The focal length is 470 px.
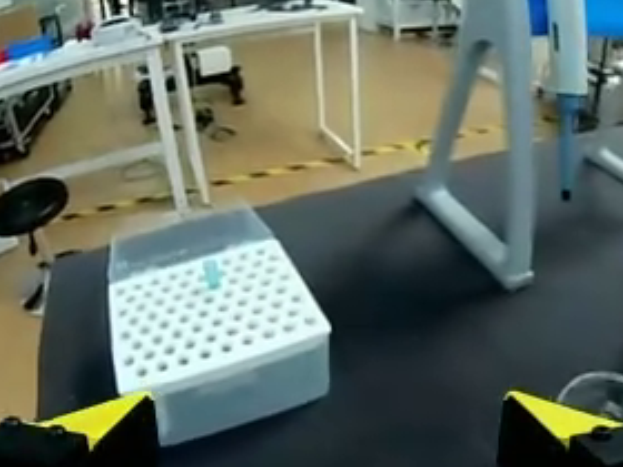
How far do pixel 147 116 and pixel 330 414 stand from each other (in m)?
3.04

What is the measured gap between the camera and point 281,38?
4591mm

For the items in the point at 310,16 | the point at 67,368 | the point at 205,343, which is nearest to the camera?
the point at 205,343

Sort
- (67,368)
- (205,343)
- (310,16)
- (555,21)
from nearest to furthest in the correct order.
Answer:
(205,343)
(555,21)
(67,368)
(310,16)

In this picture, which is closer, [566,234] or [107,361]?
[107,361]

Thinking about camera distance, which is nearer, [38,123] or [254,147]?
[254,147]

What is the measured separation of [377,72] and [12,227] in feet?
9.30

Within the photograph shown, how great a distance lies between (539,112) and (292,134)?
1.57 metres

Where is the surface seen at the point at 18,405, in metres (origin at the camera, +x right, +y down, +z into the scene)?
(-0.880, 0.517, 1.153)

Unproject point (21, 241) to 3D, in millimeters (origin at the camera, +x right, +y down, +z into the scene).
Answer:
(-1315, 39, 1853)

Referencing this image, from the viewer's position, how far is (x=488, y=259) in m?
0.40

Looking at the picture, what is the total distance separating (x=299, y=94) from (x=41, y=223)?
2.13 meters

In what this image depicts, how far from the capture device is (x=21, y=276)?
1.65 meters

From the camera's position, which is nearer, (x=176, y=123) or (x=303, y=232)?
(x=303, y=232)

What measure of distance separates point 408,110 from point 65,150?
215.4cm

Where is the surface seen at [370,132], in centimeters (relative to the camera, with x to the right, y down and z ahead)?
(31.9, -54.9, 251.6)

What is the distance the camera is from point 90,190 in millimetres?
2216

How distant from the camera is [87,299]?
400 mm

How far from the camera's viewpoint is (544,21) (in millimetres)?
307

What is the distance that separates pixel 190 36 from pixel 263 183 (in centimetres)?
77.9

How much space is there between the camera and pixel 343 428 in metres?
0.29

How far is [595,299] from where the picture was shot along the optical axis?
0.36m

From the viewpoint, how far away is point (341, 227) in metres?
0.47
